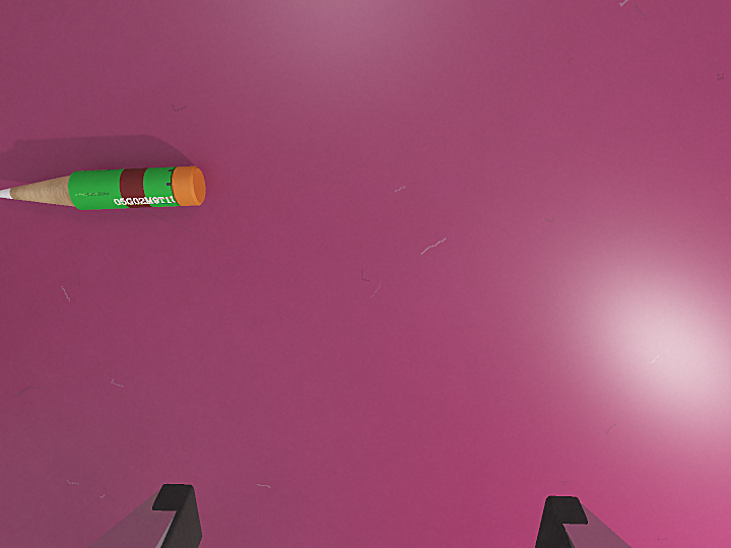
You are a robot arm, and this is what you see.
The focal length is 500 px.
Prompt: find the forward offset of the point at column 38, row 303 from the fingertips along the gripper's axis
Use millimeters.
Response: About 140mm, forward only.

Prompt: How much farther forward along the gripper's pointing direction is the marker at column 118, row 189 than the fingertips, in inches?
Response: 4.9in from the fingertips.

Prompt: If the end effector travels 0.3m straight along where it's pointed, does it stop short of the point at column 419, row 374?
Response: No

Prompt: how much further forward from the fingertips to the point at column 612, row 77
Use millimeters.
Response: 144mm in the pointing direction.

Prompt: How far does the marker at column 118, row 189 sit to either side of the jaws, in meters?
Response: Should be 0.110m left.

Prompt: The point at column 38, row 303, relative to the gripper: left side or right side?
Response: Left, no doubt.

